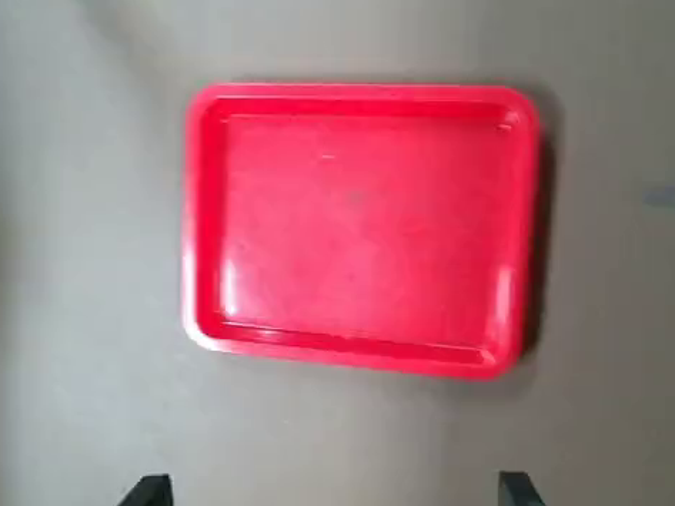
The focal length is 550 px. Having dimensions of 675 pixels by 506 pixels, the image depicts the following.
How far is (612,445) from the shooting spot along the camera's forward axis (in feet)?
1.64

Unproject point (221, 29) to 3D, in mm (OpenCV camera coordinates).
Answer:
(-115, -224, 572)

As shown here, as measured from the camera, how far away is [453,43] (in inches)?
20.38

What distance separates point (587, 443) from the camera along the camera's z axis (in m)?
0.51

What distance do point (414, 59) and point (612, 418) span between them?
0.39 metres

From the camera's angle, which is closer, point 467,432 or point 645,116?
point 645,116

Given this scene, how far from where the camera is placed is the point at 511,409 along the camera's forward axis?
522mm

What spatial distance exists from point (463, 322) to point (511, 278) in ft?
0.23

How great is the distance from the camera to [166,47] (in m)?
0.59

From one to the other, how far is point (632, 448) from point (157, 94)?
1.936 feet

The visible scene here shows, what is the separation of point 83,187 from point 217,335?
22.5 centimetres

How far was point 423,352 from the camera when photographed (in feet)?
1.72

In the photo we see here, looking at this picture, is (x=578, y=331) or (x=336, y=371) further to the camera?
(x=336, y=371)

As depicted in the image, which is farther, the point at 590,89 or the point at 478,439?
the point at 478,439

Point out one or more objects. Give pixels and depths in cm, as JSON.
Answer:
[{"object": "red tray", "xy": [361, 225], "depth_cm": 54.8}]

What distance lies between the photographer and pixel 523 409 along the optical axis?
519mm

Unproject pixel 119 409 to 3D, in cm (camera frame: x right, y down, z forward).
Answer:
(-24.7, 17.8, 62.9)

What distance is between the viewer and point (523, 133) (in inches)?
18.80
